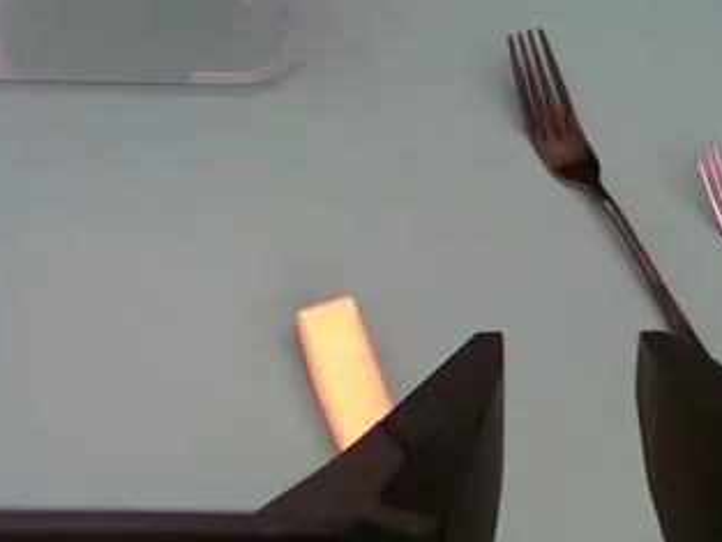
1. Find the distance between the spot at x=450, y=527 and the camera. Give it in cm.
6.1
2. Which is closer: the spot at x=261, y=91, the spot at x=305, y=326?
spot at x=305, y=326
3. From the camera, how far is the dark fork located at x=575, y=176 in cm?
29.3
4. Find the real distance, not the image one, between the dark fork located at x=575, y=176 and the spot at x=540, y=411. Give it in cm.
9.8
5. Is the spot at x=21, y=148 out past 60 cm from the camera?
no
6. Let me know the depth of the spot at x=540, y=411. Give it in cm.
25.5
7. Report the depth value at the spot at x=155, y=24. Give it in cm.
27.1
